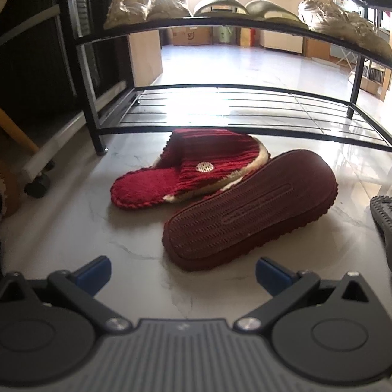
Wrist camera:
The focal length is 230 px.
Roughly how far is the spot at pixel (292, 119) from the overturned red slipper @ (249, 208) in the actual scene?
41.9 cm
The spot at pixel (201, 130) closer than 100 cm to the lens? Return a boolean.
True
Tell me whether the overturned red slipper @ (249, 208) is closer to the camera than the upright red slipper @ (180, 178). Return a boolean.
True
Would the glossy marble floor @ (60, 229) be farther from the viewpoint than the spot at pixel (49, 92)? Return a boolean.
False
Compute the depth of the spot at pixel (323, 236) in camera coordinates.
28.6 cm
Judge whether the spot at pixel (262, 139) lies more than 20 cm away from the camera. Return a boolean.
True
